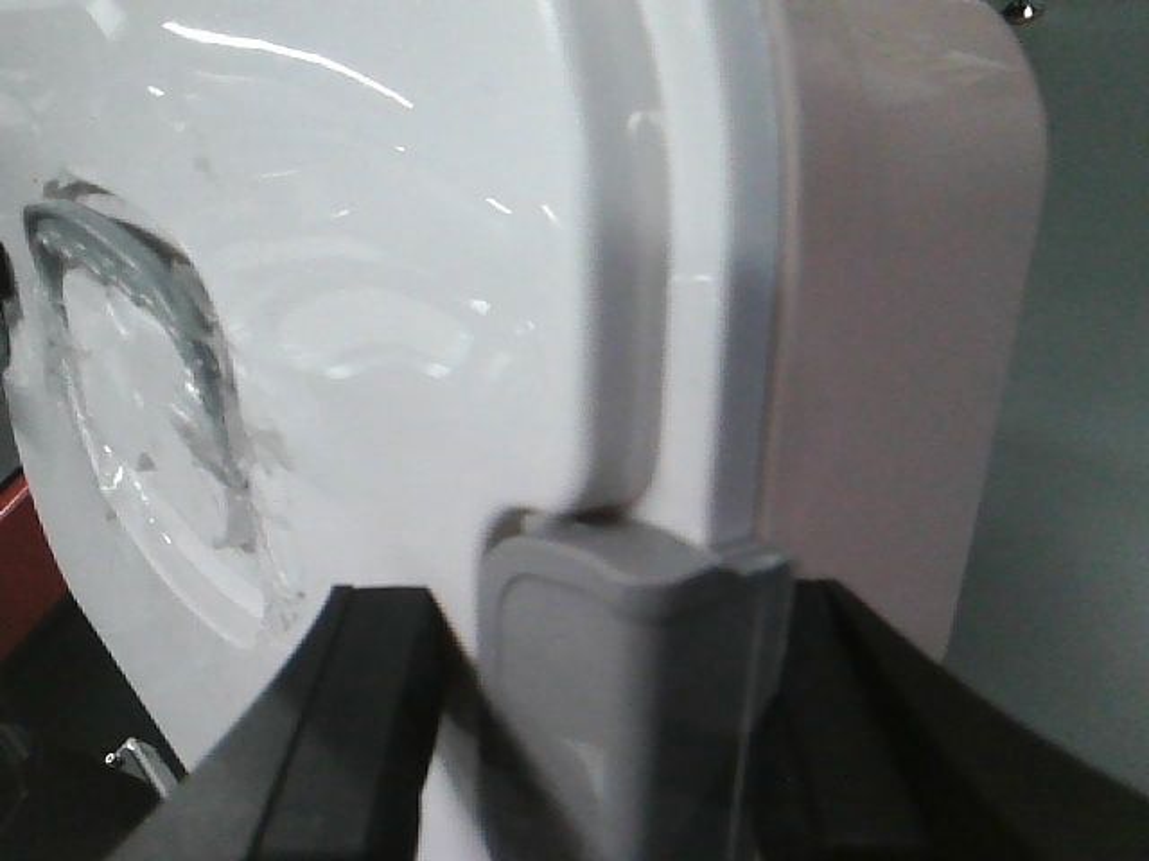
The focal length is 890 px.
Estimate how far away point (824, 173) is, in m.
0.088
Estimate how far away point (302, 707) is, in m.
0.086
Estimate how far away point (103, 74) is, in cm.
15.1
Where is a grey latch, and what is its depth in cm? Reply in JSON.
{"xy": [632, 644], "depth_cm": 8.5}
